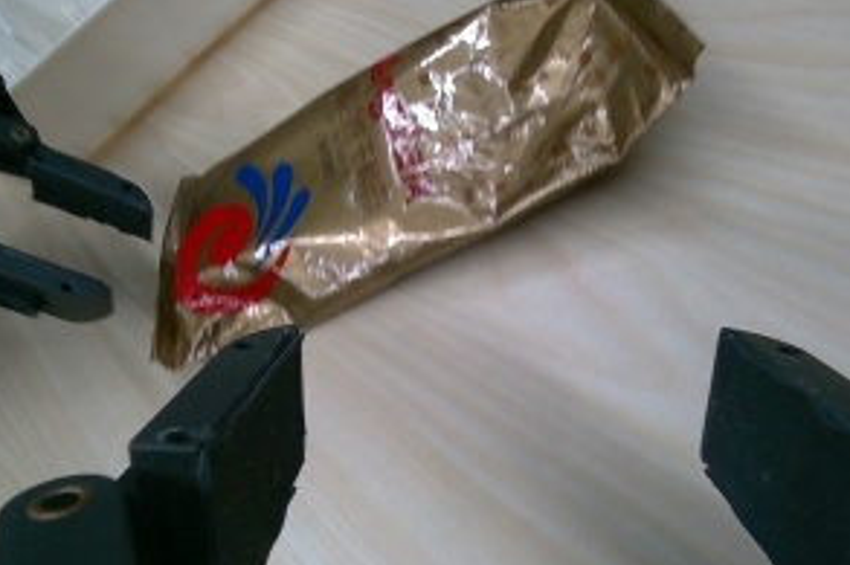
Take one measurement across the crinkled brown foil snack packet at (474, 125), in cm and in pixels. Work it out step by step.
Actual size: about 19.0 cm
Edge pixels: (159, 296), (674, 17)
Size in the image = sqrt((674 - 159)^2 + (296 - 17)^2) = 586 px
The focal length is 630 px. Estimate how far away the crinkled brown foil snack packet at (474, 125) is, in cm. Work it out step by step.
Distance from the camera = focal length * actual size / size in the image = 630 * 19.0 / 586 = 20.4 cm
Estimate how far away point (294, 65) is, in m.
0.297
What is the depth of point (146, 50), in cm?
30.4
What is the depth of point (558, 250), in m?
0.193
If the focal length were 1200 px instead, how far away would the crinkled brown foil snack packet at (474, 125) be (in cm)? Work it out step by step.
Distance from the camera = focal length * actual size / size in the image = 1200 * 19.0 / 586 = 38.9 cm
